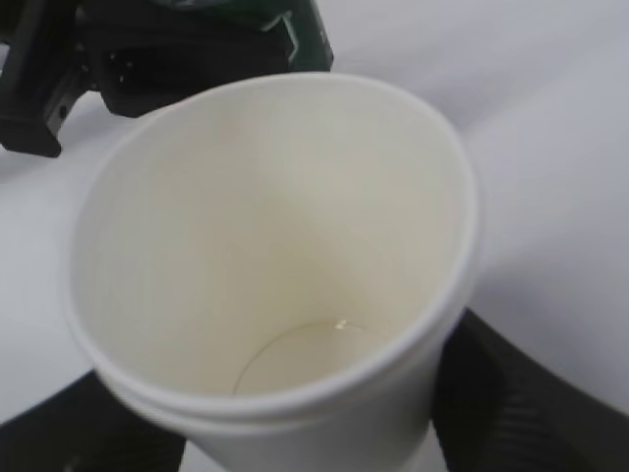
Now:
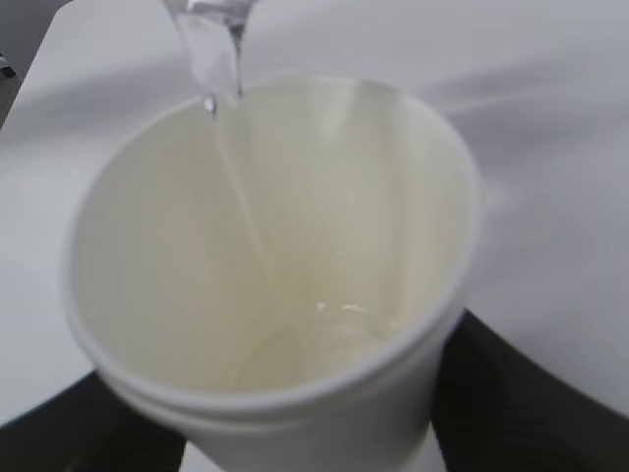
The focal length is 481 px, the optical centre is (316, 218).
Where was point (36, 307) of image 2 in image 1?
[1, 325]
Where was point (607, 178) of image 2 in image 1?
[499, 82]
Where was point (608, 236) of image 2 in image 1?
[507, 124]
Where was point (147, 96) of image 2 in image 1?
[80, 130]
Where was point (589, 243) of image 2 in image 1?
[492, 133]
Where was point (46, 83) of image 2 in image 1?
out of view
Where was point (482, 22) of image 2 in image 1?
out of view
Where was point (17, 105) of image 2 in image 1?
out of view
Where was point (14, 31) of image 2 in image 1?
out of view
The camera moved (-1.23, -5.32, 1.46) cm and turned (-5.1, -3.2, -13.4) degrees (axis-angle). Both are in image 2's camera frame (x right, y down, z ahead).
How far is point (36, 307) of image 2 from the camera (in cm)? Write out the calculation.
Match in image 1: (1, 325)
Lens distortion: small
With the camera's turn undone = (1, 325) rotated by (5.1, 3.2, 13.4) degrees = (30, 209)
Shift in y = 209 - 307 = -98 px
Pixels from centre = 209 - 218 = -9 px
Depth = (focal length × move down - pixels from centre × move ahead) / shift = (481 × (-5.32) - (-9) × 1.46) / (-98) = (-2558.92 - (-13.14)) / (-98) = -2545.78 / (-98) = 26.0 cm
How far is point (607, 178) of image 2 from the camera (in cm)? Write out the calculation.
Match in image 1: (499, 82)
Lens distortion: small
With the camera's turn undone = (499, 82) rotated by (5.1, 3.2, 13.4) degrees = (569, 83)
Shift in y = 83 - 178 = -95 px
Pixels from centre = 83 - 218 = -135 px
Depth = (focal length × move down - pixels from centre × move ahead) / shift = (481 × (-5.32) - (-135) × 1.46) / (-95) = (-2558.92 - (-197.1)) / (-95) = -2361.82 / (-95) = 24.9 cm
